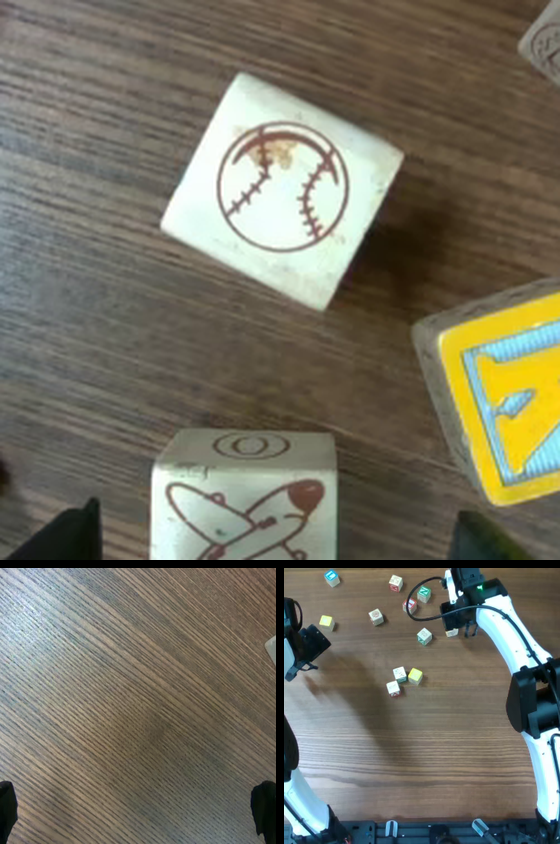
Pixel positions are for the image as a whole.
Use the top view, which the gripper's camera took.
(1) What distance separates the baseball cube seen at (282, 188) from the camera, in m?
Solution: 0.115 m
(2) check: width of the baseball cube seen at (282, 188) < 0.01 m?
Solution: no
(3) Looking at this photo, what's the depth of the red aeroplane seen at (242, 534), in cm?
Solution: 11.5 cm
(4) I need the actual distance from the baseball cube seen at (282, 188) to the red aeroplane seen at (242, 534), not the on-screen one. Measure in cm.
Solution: 5.5 cm
